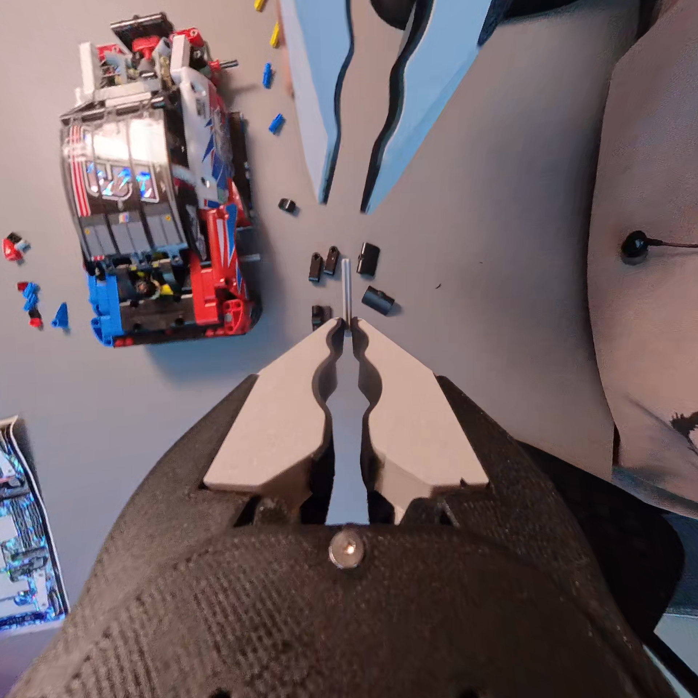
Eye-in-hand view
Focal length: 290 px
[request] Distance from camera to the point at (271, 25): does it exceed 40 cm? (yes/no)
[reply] no
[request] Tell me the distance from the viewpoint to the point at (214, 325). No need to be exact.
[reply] approximately 22 cm
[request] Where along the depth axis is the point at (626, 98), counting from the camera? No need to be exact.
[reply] approximately 19 cm
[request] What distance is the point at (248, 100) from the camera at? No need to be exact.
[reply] approximately 25 cm
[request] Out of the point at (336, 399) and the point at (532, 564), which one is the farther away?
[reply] the point at (336, 399)
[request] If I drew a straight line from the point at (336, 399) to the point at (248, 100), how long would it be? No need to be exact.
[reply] approximately 26 cm
